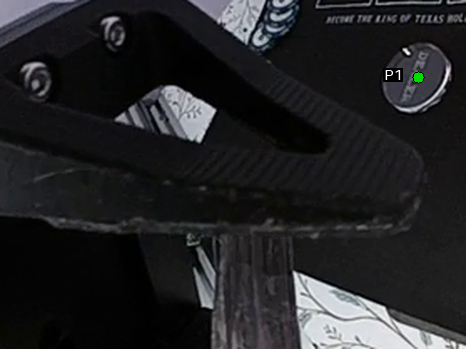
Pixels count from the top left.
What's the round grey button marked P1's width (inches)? I'd say 2.4 inches.
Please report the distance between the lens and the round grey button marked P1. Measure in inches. Its depth is about 17.5 inches.
